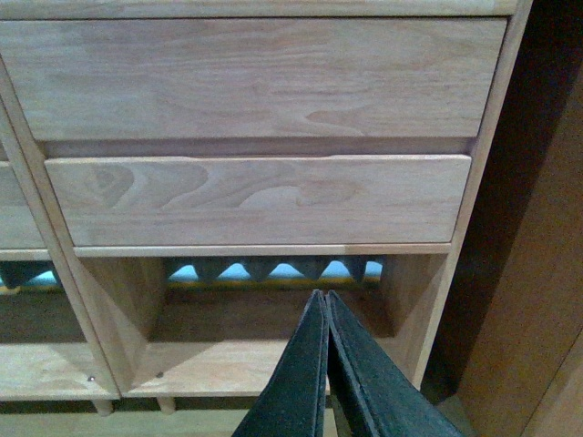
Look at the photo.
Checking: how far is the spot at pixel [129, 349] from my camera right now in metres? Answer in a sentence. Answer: The spot at pixel [129, 349] sits about 0.737 m away.
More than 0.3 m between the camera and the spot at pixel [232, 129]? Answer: Yes
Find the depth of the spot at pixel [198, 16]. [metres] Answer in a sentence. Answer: The camera is 0.373 m from the spot at pixel [198, 16].
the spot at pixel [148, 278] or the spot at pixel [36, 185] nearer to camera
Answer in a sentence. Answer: The spot at pixel [36, 185] is in front.
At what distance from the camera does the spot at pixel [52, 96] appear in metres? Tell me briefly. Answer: Close to 0.416 m.
